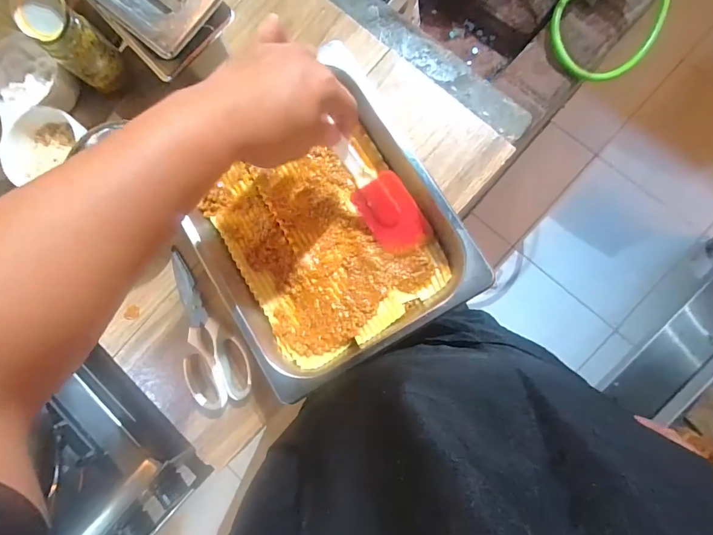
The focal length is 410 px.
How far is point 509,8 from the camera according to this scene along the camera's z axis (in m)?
0.790

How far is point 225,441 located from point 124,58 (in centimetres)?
50.6

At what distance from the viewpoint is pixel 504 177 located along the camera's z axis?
4.501 feet

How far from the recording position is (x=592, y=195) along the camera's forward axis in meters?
1.364

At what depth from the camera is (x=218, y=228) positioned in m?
0.489

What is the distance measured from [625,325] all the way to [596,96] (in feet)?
2.365

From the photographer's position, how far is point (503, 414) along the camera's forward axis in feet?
0.853

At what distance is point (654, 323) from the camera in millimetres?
1271

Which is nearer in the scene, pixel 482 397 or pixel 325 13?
pixel 482 397

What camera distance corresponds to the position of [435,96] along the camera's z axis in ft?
1.704

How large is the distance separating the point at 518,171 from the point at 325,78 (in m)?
1.177

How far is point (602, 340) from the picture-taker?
132.9 cm

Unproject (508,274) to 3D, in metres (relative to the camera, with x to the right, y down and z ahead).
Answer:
(0.469, 0.022, 1.318)

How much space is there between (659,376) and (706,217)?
0.522m

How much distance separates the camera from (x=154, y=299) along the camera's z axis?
51.4 centimetres

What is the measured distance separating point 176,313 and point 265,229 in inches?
6.51

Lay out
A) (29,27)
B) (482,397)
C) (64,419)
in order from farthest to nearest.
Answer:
1. (64,419)
2. (29,27)
3. (482,397)

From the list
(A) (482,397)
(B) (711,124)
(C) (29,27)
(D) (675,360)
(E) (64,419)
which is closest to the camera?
(A) (482,397)

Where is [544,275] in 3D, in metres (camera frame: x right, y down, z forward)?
(0.604, 0.025, 1.376)

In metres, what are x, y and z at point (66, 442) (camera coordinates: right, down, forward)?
(-0.435, 0.261, 0.578)

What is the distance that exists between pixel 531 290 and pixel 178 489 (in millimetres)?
1181

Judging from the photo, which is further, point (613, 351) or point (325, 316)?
point (613, 351)

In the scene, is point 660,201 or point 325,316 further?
point 660,201
